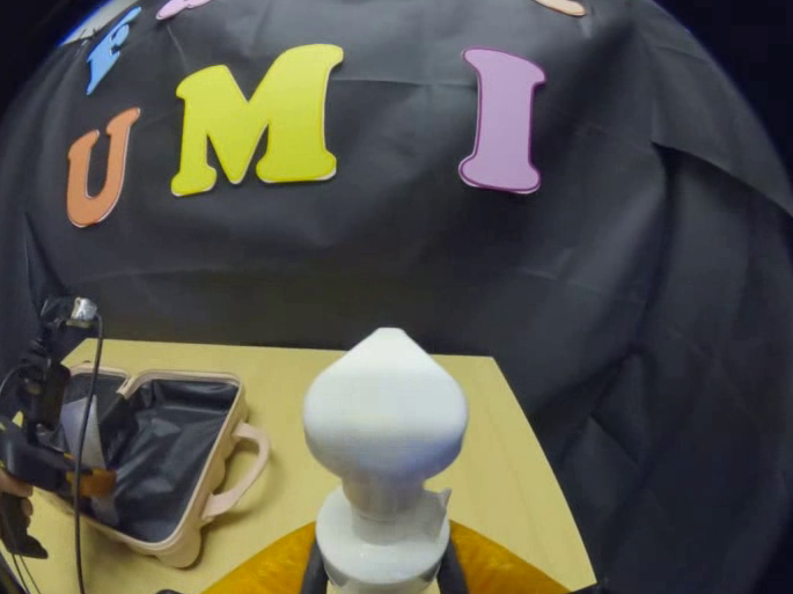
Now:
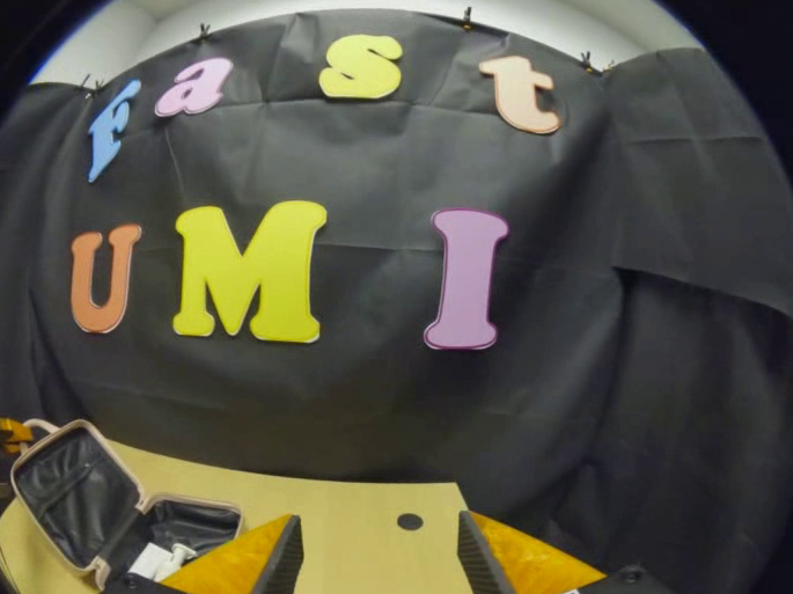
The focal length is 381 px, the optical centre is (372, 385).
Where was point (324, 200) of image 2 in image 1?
[341, 43]
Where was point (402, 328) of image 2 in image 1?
[433, 160]
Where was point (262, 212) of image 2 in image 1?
[271, 59]
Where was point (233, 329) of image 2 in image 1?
[237, 176]
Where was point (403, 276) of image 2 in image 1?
[432, 109]
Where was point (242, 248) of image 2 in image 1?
[248, 94]
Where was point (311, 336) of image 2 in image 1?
[327, 172]
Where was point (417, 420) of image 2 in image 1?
[449, 277]
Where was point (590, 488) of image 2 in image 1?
[633, 377]
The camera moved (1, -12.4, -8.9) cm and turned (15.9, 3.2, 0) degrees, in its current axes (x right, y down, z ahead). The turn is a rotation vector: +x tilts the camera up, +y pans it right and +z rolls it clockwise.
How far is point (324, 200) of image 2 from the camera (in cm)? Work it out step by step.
In image 1: (341, 43)
Lens distortion: too large to triangulate
Estimated depth ≈ 67.5 cm
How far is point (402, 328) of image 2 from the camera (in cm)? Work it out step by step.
In image 1: (433, 160)
Lens distortion: too large to triangulate
Estimated depth ≈ 75.2 cm
